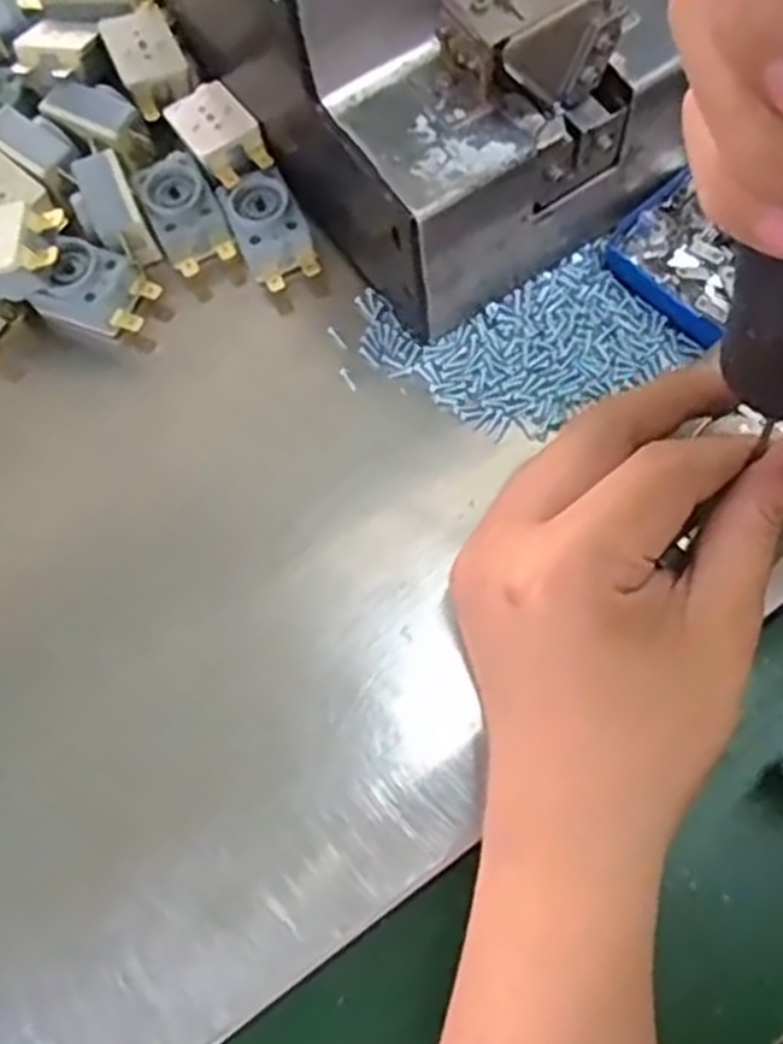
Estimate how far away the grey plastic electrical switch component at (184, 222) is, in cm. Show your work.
Edges: (173, 151), (226, 260)
True size ≈ 4.7 cm
Apparent size = √((226 − 173)² + (260 − 151)²) = 121 px
Focal length ≈ 920 px
Distance = focal length × true size ÷ apparent size = 920 × 4.7 ÷ 121 = 35.7 cm
